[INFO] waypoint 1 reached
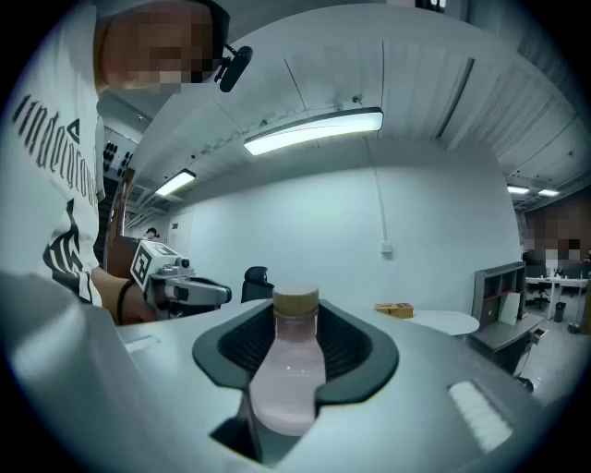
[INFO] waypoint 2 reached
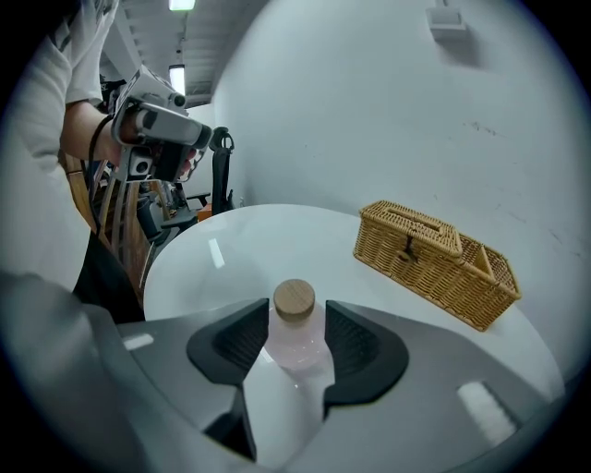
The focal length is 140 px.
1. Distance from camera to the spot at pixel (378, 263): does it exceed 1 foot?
No.
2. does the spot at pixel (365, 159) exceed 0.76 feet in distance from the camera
Yes.
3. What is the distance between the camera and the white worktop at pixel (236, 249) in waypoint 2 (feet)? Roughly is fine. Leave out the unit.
1
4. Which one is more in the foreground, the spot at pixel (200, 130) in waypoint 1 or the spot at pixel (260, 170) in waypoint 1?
spot at pixel (200, 130) in waypoint 1
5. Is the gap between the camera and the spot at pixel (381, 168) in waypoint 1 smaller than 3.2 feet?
No.
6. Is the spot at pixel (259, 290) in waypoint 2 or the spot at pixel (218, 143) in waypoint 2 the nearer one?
spot at pixel (259, 290) in waypoint 2
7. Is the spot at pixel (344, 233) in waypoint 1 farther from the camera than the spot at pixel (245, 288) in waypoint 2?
Yes.
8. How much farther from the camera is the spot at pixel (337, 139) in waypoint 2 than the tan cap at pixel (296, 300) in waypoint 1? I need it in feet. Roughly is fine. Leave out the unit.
1
